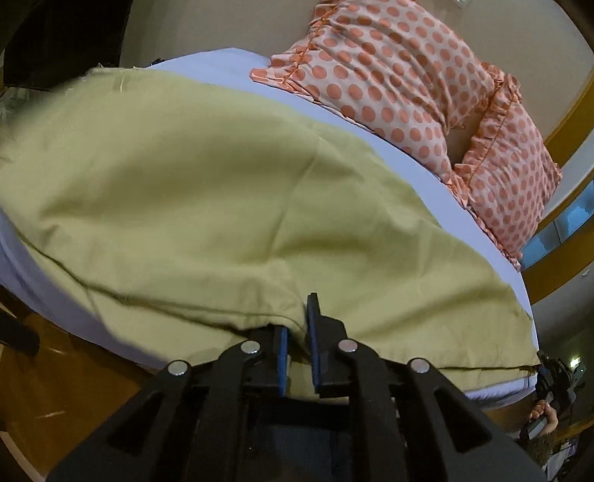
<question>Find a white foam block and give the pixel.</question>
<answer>not in this picture</answer>
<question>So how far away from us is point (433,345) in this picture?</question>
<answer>161 mm</answer>
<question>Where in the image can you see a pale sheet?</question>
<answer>(420,180)</answer>
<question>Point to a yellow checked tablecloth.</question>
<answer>not in this picture</answer>
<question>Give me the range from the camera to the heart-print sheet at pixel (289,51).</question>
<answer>not found</answer>
